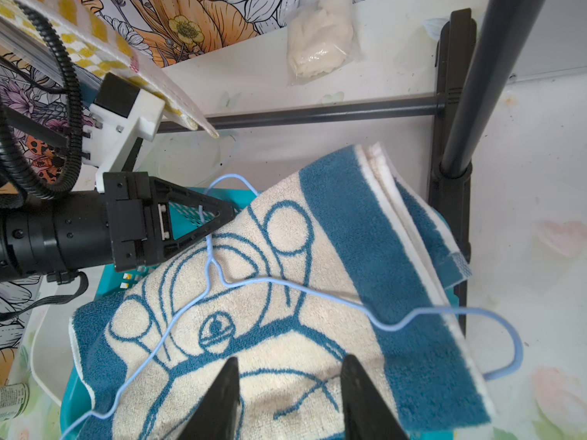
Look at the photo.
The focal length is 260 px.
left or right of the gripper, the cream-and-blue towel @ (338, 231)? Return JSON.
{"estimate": "right"}
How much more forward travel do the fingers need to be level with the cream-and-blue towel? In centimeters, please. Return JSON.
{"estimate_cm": 11.1}
